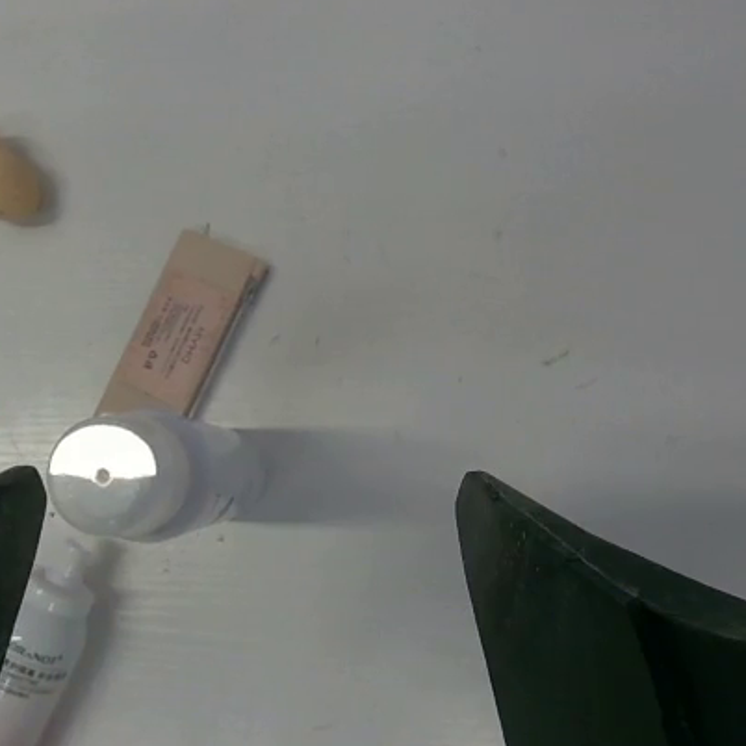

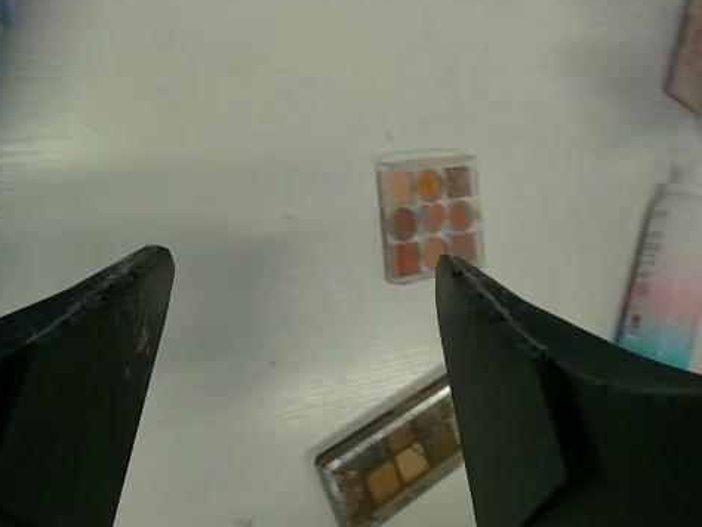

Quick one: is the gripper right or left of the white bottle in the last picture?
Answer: Left.
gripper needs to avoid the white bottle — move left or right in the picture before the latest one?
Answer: Right.
